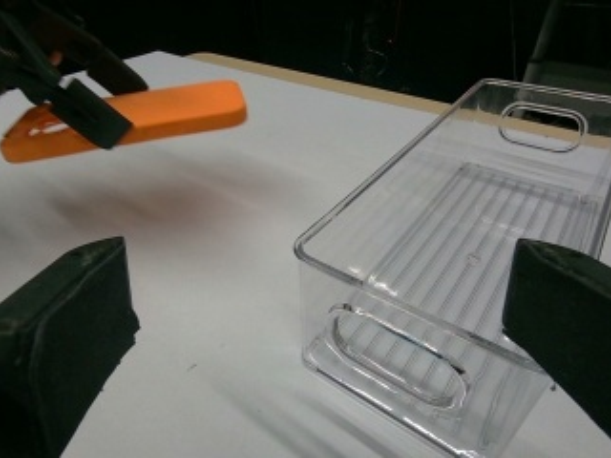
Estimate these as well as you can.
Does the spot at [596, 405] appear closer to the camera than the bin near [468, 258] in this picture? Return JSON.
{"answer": true}
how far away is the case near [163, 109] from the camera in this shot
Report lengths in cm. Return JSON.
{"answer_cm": 25.7}
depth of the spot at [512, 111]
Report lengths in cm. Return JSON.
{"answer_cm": 33.2}
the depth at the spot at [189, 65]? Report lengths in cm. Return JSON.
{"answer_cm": 61.8}
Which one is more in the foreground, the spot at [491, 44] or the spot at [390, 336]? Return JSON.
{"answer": "spot at [390, 336]"}
